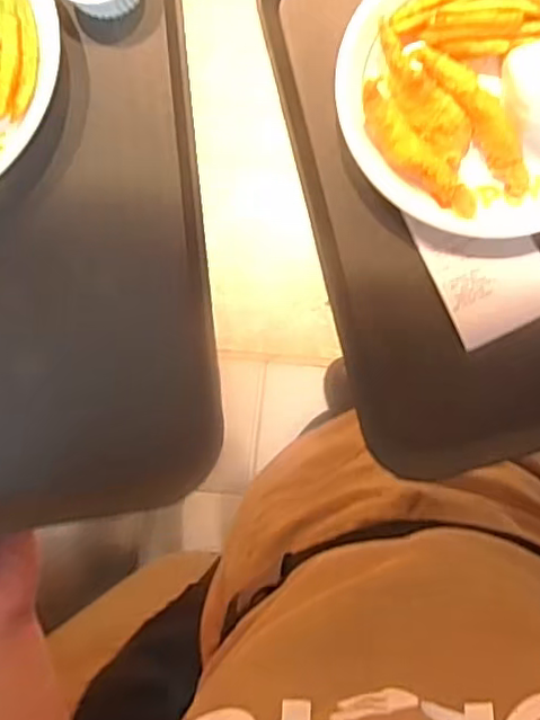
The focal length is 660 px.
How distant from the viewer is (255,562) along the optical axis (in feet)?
1.770

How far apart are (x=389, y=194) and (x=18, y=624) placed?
0.354 metres

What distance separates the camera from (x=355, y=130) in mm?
450

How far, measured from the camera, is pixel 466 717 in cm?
31.8

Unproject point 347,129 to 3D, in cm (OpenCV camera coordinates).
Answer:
(5.5, -16.7, 45.1)

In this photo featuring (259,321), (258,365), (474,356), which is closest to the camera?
(474,356)

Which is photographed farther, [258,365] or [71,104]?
[258,365]

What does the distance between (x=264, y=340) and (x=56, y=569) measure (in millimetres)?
607

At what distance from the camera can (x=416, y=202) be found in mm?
457

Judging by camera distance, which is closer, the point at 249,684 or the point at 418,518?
the point at 249,684

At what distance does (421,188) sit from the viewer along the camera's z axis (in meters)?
0.456

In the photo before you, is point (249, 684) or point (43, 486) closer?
point (249, 684)

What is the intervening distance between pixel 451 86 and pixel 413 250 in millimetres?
124

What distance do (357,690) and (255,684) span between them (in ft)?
0.156

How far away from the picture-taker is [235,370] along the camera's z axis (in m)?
1.439

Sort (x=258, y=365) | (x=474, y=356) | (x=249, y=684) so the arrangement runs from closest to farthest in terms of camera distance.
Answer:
(x=249, y=684)
(x=474, y=356)
(x=258, y=365)

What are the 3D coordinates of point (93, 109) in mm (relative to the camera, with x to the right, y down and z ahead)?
(-117, -170, 443)

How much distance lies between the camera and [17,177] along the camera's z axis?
44.9 cm

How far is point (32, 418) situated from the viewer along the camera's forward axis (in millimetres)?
457

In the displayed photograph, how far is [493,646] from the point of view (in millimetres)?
351

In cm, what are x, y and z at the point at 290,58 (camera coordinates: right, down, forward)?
(1.4, -23.5, 48.1)

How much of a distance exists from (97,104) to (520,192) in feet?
0.991

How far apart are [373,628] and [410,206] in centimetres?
26.2
